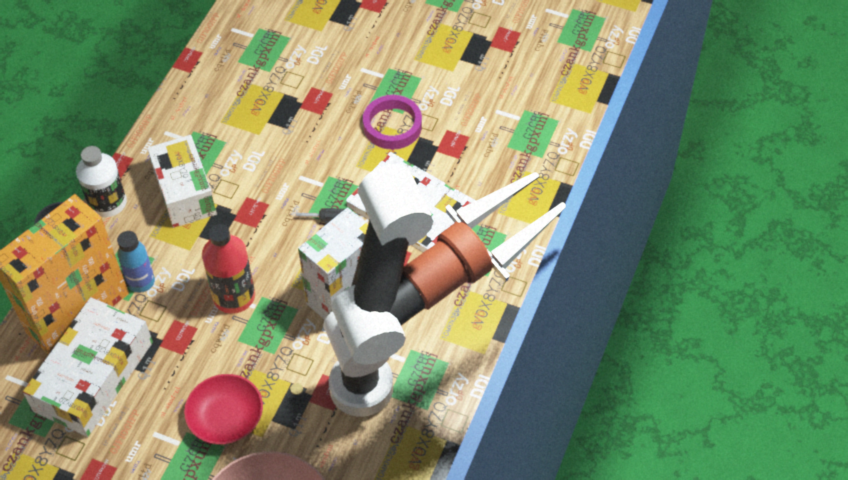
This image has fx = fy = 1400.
- How far should the jaws open to grab the roll of tape?
- roughly 0.3 feet
- Let's figure out how wide the bowl at x=223, y=408 is.
- roughly 0.4 feet
- Need depth of the bowl at x=223, y=408 from the camera.
- roughly 6.7 feet
- width check, the bottle at x=100, y=182 vs 0.33 feet: is it wider
- no
